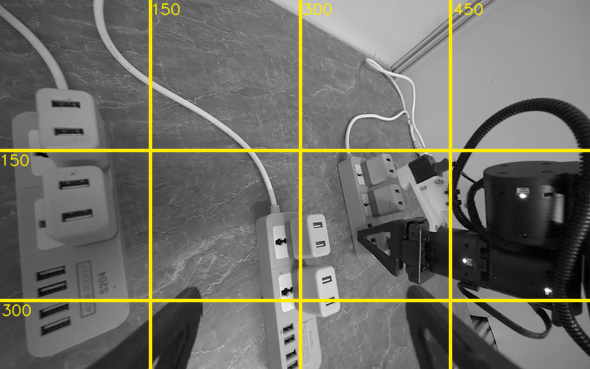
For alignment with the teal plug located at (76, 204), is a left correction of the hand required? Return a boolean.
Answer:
true
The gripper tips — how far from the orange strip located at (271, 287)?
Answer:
141 millimetres
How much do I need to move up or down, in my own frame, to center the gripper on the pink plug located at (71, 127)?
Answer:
58 millimetres up
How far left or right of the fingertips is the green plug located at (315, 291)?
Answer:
18 millimetres right
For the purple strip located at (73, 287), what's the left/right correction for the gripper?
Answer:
154 millimetres left
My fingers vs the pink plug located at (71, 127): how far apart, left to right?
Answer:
141 millimetres left
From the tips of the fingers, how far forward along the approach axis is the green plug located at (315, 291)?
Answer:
71 millimetres
